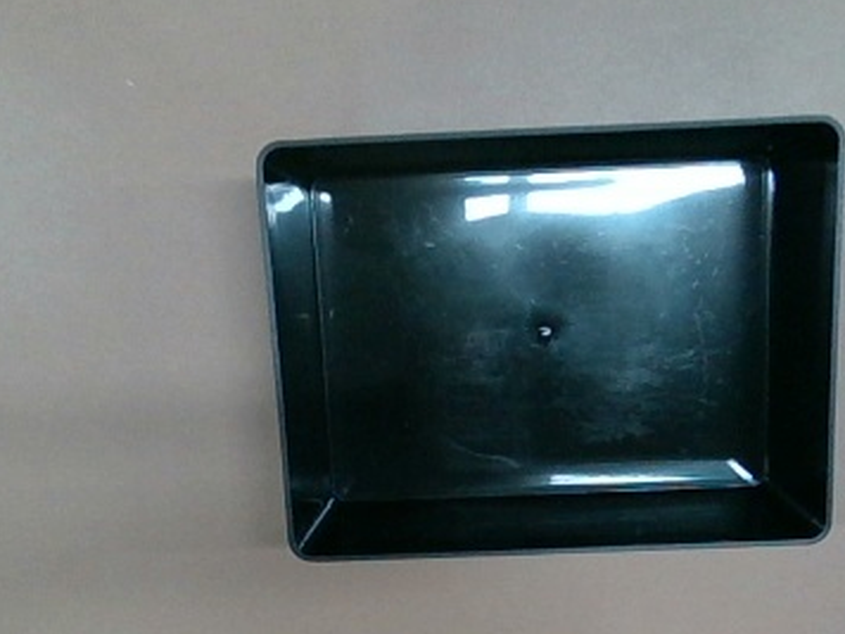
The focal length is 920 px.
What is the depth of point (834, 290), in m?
0.52
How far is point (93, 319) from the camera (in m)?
0.62
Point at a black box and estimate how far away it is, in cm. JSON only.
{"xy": [290, 376], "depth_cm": 57.3}
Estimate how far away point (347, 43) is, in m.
0.58
